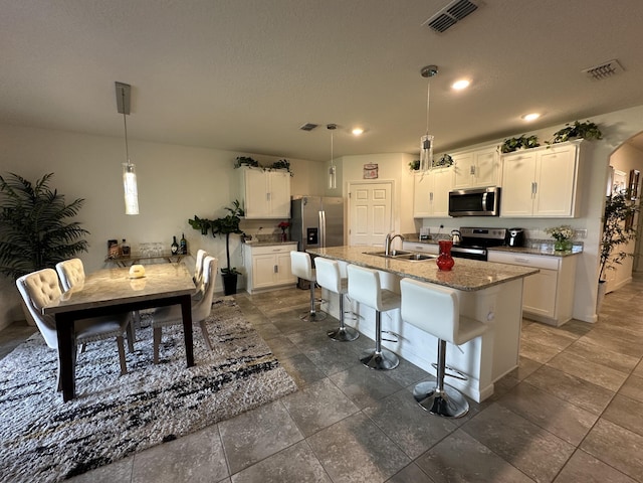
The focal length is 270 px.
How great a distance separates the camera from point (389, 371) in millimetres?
2355

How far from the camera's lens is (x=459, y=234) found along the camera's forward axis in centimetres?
454

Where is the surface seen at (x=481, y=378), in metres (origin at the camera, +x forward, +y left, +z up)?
(1.97, -1.17, -1.00)

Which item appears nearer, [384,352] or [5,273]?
[384,352]

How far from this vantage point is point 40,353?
268 centimetres

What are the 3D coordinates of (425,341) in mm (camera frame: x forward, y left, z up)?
(2391, -919, -884)

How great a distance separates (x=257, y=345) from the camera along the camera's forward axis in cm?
283

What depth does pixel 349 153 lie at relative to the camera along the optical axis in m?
5.09

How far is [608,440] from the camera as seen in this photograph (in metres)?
1.63

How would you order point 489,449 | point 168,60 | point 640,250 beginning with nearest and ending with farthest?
1. point 489,449
2. point 168,60
3. point 640,250

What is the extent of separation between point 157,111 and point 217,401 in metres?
3.01

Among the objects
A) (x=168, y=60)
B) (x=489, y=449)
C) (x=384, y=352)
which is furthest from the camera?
(x=384, y=352)

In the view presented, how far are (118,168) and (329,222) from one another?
11.3 feet

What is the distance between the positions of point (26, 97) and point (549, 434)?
5118mm

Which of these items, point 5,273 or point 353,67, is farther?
point 5,273

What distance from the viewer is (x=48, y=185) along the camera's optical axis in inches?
146

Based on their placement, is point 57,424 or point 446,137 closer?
point 57,424

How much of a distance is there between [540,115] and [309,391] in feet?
12.8

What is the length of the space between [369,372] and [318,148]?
11.9ft

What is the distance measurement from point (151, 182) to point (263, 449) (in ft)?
13.7

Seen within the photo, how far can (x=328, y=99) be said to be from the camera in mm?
2748

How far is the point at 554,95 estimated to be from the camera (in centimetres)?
265

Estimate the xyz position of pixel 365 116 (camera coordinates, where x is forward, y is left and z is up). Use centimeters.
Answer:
(323, -52, 149)
